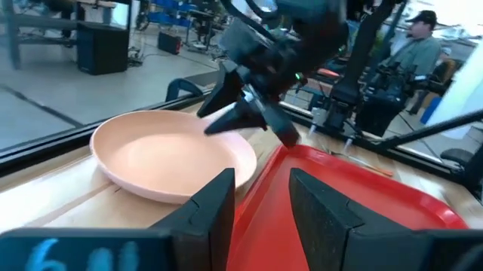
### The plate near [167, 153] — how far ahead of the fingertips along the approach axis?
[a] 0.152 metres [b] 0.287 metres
b

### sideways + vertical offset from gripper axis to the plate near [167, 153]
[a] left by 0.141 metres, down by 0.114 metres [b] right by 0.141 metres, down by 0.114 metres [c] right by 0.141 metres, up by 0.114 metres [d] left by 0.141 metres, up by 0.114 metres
a

